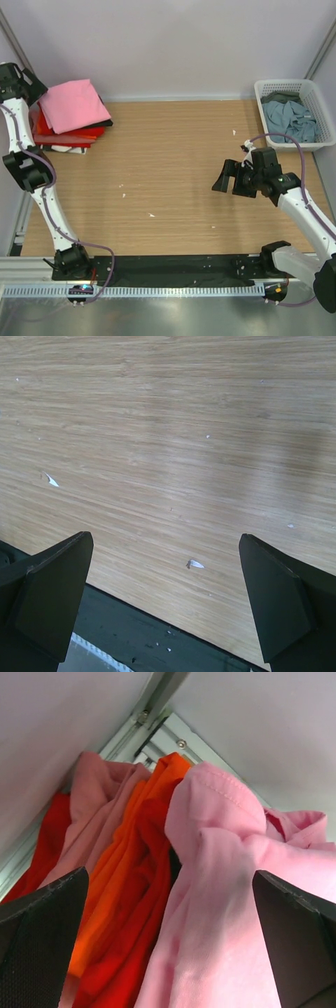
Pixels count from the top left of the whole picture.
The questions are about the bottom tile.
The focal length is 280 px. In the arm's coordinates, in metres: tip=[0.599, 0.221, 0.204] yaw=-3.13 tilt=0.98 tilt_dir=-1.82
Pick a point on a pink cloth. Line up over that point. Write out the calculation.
Pink cloth: at (235, 903)
Spot straight below the gripper: (158, 871)
Gap right in the image ≈ 0.029 m
Gap up in the image ≈ -0.015 m
Image right, in the arm's axes = (cos(yaw), sin(yaw)) = (cos(-3.13), sin(-3.13)) = (-1.000, -0.012)
Image up, in the arm's axes = (-sin(yaw), cos(yaw)) = (0.012, -1.000)
Move = gap right × image right + gap up × image up = 0.029 × (-1.000, -0.012) + (-0.015) × (0.012, -1.000) = (-0.029, 0.015) m
Goal = tip + move = (0.599, 0.221) + (-0.029, 0.015) = (0.570, 0.236) m
Distance to move = √((-0.029)² + 0.015²) = 0.033 m
Lined up before moving (within 0.02 m)? 0.033 ≥ 0.02, so no
